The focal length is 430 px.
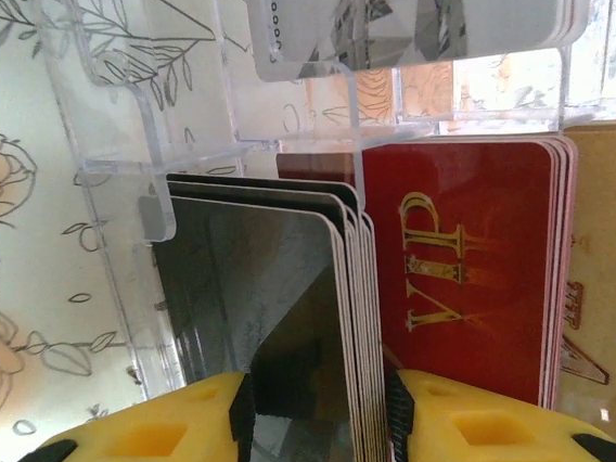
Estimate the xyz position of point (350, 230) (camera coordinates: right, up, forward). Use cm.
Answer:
(0.7, 0.0, 7.0)

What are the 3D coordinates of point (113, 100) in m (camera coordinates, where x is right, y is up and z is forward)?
(-0.043, 0.029, 0.093)

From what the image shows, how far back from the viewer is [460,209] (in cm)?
7.3

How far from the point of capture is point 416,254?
0.265 feet

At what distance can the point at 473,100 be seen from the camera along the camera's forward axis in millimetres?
183

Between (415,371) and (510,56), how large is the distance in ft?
0.567

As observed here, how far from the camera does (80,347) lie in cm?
9.7

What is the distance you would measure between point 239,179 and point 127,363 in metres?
0.057

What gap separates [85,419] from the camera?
101 millimetres

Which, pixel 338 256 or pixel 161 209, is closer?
pixel 338 256

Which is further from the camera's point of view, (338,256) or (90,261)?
(90,261)

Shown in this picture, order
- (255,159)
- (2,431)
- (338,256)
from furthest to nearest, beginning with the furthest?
(255,159) → (2,431) → (338,256)

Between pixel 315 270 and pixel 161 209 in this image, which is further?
pixel 161 209

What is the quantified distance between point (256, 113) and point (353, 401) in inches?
3.05

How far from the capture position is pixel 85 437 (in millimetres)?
66

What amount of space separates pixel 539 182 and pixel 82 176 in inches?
3.48

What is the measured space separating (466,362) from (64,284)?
85 millimetres

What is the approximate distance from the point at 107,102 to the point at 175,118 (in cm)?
1.5

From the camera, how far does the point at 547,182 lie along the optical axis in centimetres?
6.3

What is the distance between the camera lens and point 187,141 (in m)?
0.105

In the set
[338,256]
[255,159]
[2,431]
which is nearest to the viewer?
[338,256]

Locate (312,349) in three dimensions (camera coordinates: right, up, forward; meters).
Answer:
(0.001, -0.022, 0.078)

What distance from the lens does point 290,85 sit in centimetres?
12.1
